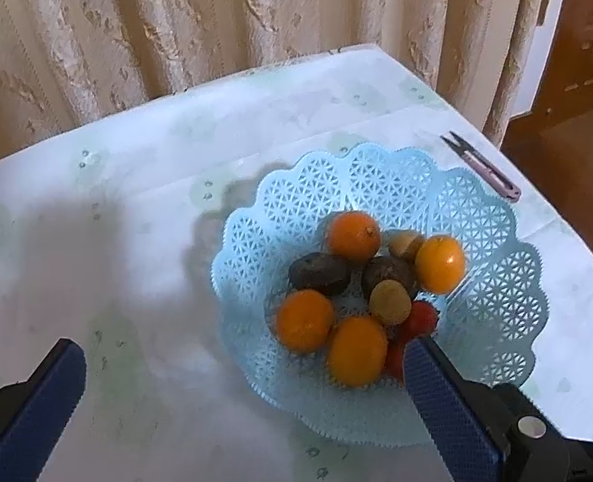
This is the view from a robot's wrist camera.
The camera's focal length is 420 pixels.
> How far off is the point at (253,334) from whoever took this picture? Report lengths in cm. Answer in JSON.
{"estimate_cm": 24.4}
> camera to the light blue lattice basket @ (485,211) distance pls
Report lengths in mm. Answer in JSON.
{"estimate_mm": 284}
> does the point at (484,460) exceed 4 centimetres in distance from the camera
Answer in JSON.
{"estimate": true}
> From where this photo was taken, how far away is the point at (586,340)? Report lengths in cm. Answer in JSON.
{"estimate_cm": 26.4}
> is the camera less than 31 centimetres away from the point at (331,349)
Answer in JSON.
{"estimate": true}
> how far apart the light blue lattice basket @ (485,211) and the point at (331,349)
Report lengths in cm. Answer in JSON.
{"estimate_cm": 15.1}
